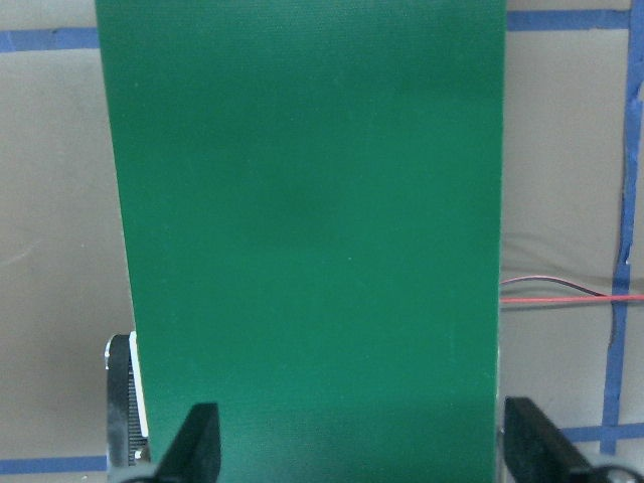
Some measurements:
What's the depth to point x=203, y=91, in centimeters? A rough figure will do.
17 cm
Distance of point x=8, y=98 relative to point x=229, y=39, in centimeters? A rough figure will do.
15 cm
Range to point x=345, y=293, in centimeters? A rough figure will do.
19 cm
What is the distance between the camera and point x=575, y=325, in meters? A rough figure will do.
0.27 m
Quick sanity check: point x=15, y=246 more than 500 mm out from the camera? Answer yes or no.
no
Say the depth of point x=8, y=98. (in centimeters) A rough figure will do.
24 cm
